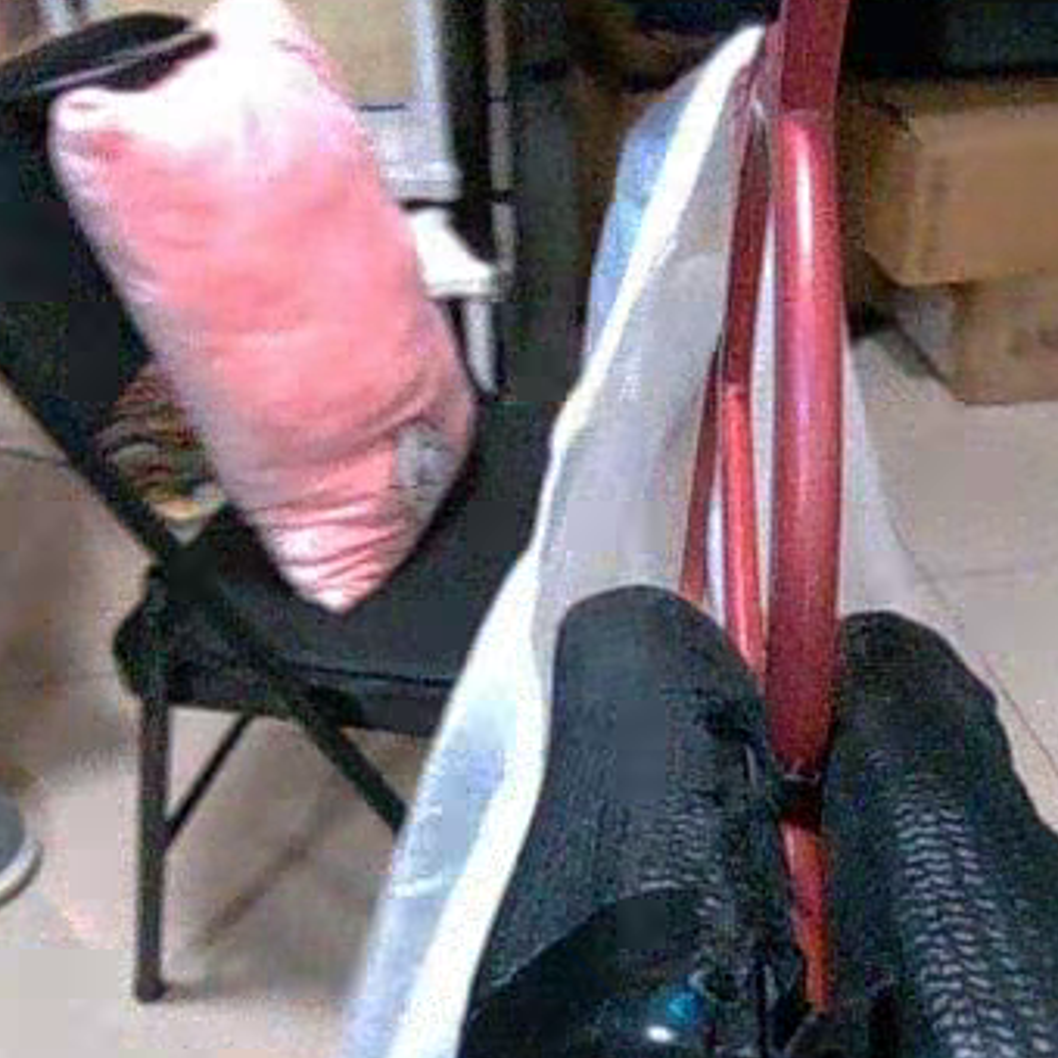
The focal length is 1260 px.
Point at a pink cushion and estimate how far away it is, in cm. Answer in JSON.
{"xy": [234, 206], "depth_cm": 74.8}
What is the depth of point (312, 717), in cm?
80.3
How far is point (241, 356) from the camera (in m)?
0.768
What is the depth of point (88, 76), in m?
0.746
